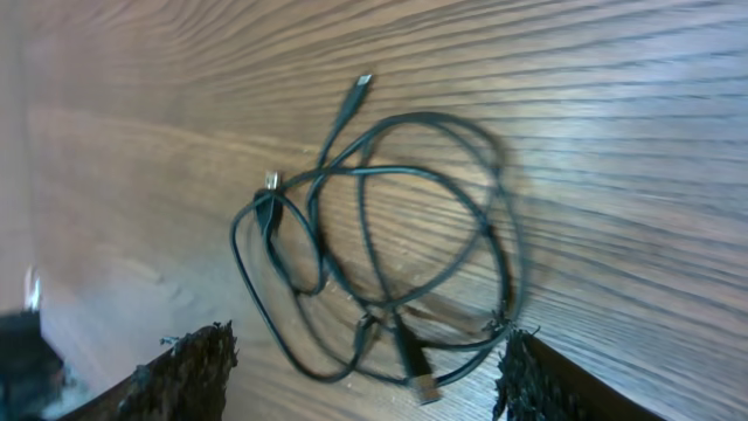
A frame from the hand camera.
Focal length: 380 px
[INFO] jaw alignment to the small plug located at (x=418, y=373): 2.4 centimetres to the right / 8.2 centimetres down
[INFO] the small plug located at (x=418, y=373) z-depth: 18.9 centimetres
